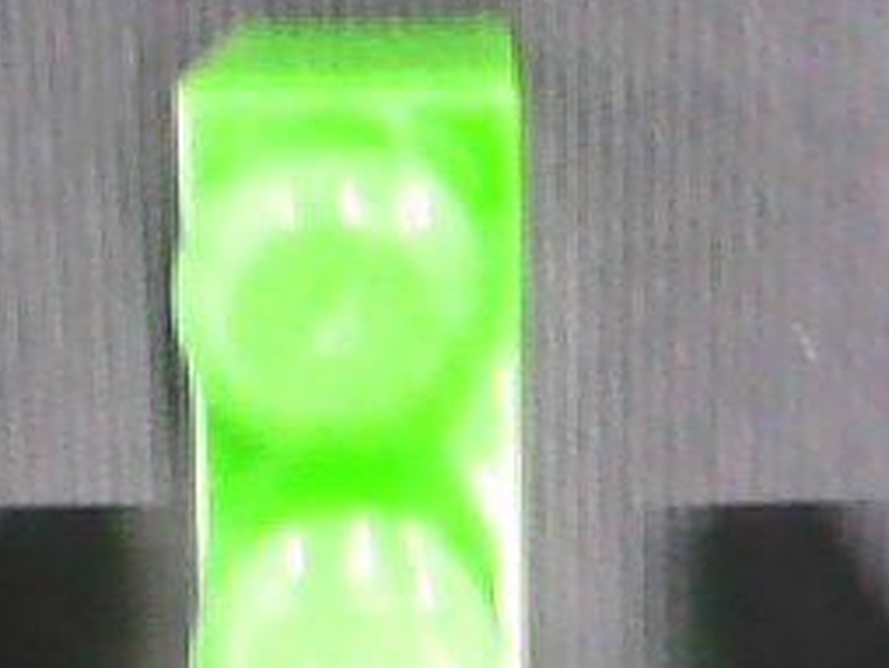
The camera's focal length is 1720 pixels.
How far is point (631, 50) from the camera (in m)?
0.183
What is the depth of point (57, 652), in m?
0.096
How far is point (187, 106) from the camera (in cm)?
15.9
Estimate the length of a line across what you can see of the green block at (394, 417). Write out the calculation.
True size: about 3.0 cm
Endpoints: (194, 419), (516, 417)
Apparent size = sqrt((516 - 194)^2 + (419 - 417)^2) = 322 px
